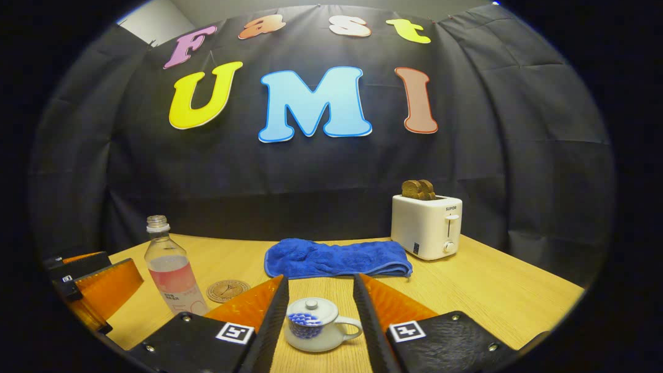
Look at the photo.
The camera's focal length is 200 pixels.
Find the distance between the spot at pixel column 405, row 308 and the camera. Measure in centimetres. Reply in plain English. Close to 8.3cm.
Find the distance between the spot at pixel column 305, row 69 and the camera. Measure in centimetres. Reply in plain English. Close to 66.6cm.
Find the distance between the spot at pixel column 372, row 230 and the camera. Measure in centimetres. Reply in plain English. Close to 68.5cm.
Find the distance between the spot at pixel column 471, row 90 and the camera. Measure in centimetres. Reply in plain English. Close to 60.2cm.
